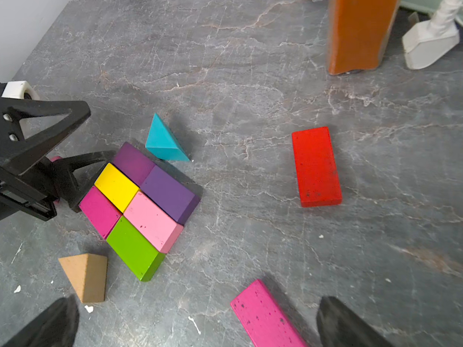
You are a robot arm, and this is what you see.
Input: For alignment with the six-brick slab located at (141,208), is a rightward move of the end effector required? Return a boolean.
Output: False
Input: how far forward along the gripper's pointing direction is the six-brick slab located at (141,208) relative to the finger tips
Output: Approximately 14.7 cm
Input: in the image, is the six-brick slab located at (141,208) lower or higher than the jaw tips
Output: Higher
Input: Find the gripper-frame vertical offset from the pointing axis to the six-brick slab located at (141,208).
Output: Down by 6.0 cm
